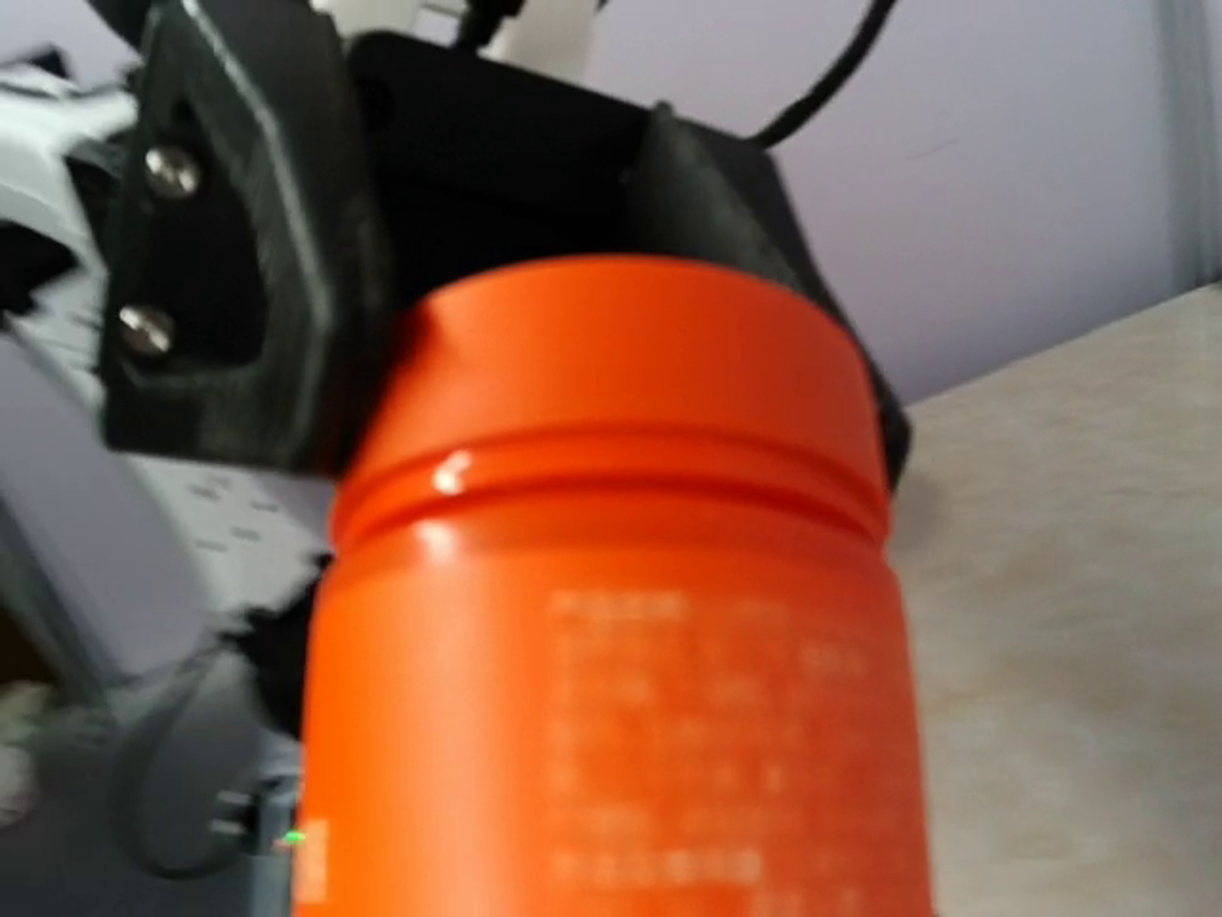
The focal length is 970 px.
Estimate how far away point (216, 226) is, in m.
0.118
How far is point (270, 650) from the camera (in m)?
0.464
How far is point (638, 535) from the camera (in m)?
0.062
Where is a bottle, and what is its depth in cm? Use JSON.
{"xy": [608, 688], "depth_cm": 5.8}
